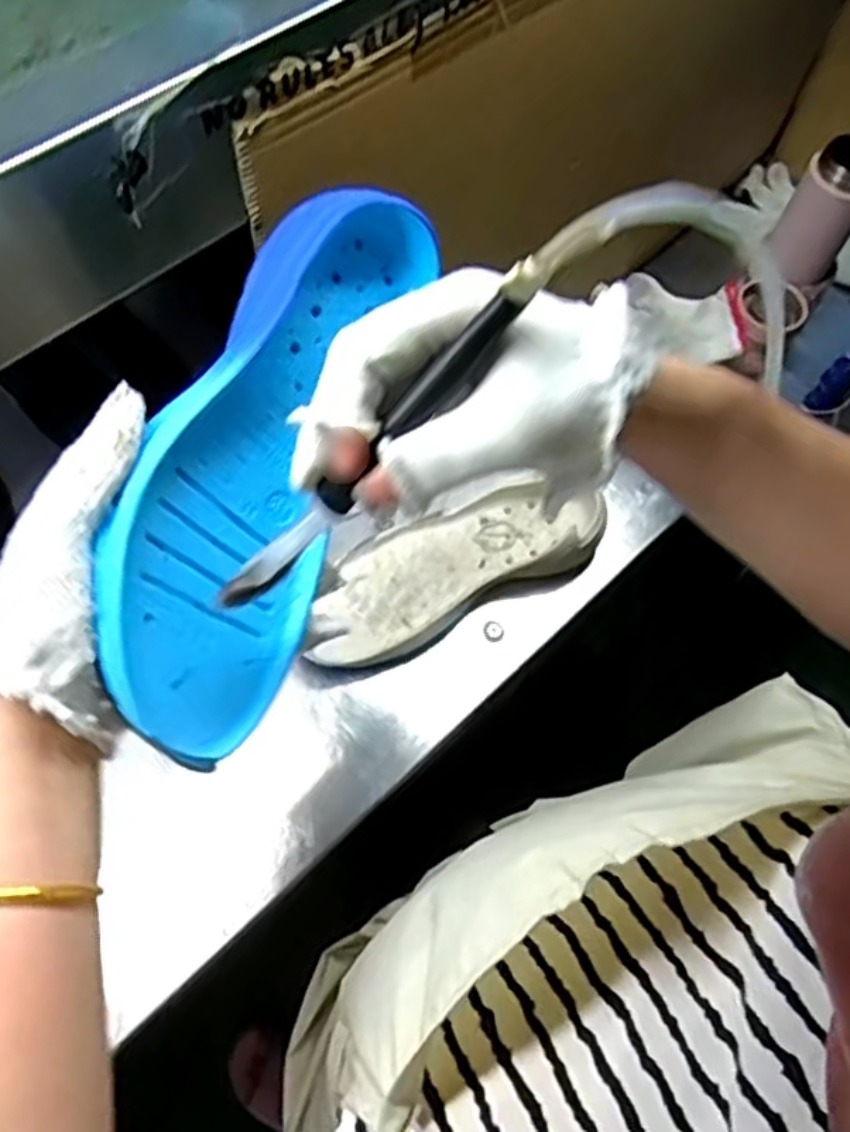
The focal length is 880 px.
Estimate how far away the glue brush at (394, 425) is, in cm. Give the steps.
Opposite edges: (539, 271), (233, 607)
True span across the view ≈ 15.6 cm
Span in pixels = √((539 − 233)² + (607 − 271)²) = 454 px
Depth = focal length × true span ÷ span in pixels = 880 × 15.6 ÷ 454 = 30.2 cm
